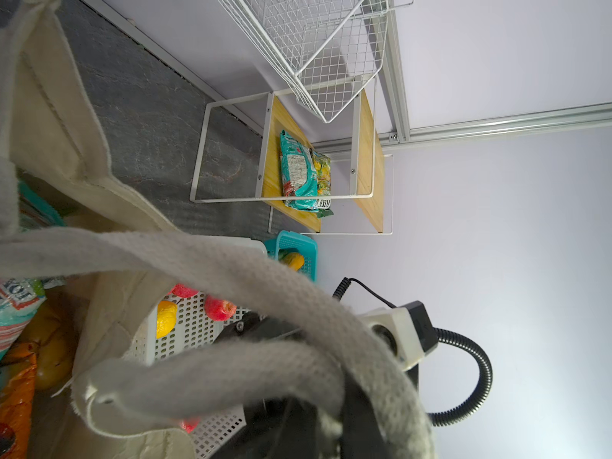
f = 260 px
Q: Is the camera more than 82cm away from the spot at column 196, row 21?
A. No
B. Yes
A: A
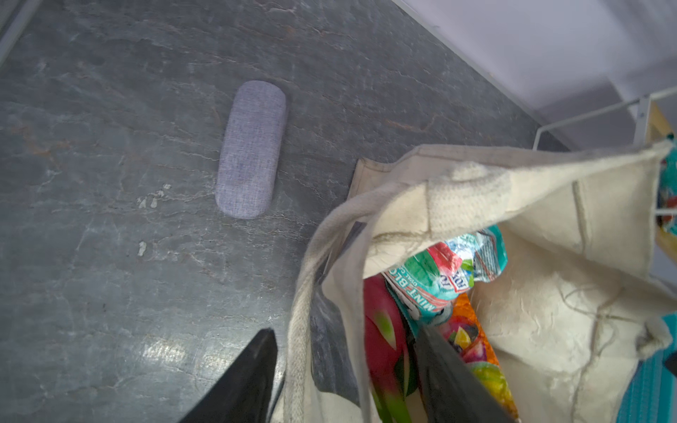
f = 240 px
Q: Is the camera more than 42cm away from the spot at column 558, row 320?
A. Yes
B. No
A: B
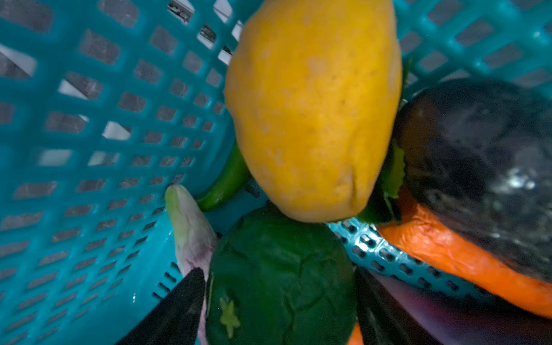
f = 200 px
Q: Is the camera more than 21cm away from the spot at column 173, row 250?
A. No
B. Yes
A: A
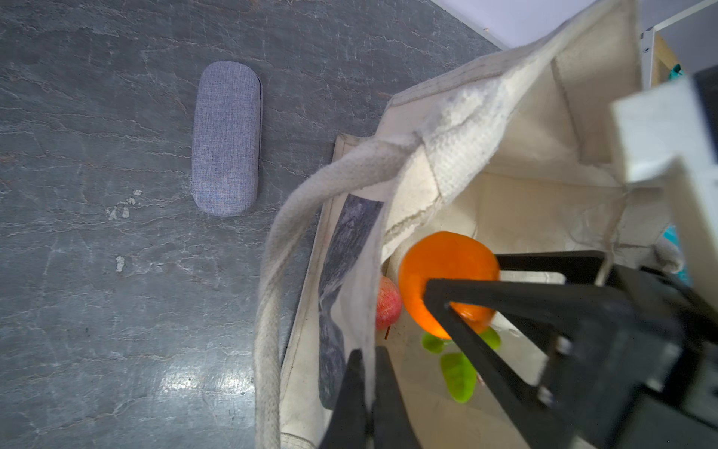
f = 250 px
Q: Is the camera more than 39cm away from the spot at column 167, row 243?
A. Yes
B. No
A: B
